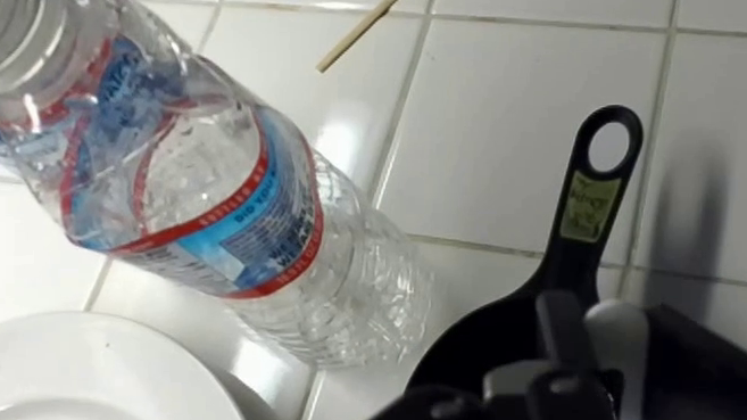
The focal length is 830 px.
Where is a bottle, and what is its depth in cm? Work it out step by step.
Position in the image: (180, 180)
Opposite edges: (27, 184), (163, 24)
Apparent span = sqrt((163 - 27)^2 + (184 - 24)^2) = 210 px
Real span: about 4.6 cm
Distance = focal length * real span / apparent span = 830 * 4.6 / 210 = 18.2 cm
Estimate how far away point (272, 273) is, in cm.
22.5
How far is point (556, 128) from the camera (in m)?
0.350
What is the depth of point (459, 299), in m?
0.327
